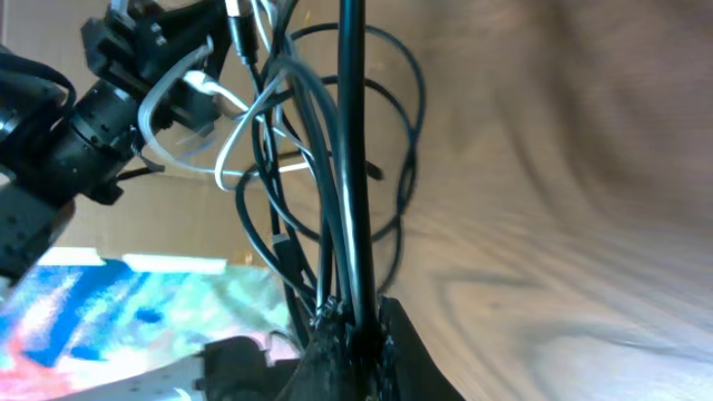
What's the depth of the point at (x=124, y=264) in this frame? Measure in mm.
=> 869 mm
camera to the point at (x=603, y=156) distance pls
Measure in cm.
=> 20.2 cm
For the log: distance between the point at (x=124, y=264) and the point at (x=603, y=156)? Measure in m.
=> 0.981 m
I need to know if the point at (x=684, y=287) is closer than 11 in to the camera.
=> Yep
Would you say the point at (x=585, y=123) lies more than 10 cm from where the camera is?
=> Yep
